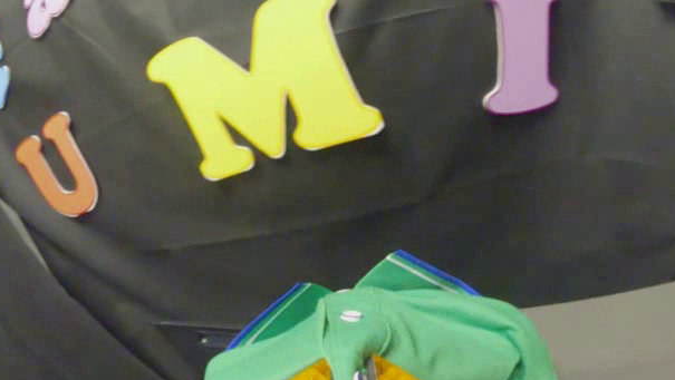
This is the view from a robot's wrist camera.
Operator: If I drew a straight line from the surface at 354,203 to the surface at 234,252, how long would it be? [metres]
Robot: ~0.310 m
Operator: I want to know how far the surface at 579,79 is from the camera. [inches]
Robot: ~19.3 in
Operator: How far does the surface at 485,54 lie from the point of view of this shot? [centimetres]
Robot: ~50.6 cm
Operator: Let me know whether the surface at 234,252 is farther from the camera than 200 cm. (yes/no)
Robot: no
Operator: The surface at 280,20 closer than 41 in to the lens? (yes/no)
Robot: yes
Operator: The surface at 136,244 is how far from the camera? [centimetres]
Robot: ~81.5 cm
